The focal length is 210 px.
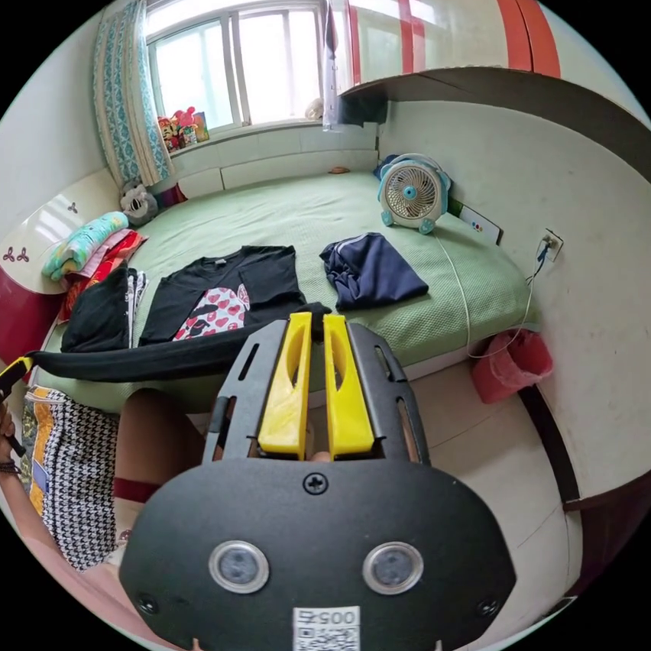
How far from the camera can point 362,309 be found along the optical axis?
0.54m

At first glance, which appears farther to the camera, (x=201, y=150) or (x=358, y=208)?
(x=201, y=150)

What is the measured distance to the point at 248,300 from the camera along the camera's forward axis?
0.59m

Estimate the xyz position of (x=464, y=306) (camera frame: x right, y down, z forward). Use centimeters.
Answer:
(40.6, -5.3, 54.4)

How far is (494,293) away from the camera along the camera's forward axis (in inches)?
22.13

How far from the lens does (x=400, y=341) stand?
522 mm

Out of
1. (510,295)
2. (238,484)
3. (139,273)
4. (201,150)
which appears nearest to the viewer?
(238,484)

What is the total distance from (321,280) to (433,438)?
785 millimetres

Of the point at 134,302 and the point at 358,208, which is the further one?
the point at 358,208

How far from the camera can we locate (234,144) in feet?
4.12

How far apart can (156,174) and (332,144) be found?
58.88 inches

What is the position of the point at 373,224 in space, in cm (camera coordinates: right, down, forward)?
(20.6, -43.4, 84.6)

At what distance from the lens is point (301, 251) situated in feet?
2.38

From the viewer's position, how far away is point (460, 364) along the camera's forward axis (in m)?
0.97

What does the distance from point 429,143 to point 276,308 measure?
4.628 ft

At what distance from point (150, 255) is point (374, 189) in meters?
1.39

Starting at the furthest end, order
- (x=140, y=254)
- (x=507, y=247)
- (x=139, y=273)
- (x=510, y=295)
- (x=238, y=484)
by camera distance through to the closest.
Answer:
1. (x=140, y=254)
2. (x=507, y=247)
3. (x=139, y=273)
4. (x=510, y=295)
5. (x=238, y=484)

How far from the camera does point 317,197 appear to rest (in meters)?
1.14

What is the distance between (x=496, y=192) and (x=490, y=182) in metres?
0.06

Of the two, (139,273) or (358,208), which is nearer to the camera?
(139,273)

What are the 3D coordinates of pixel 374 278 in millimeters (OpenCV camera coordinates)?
(133, -129, 568)

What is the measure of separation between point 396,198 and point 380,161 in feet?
4.10

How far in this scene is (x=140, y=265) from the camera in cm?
82.3
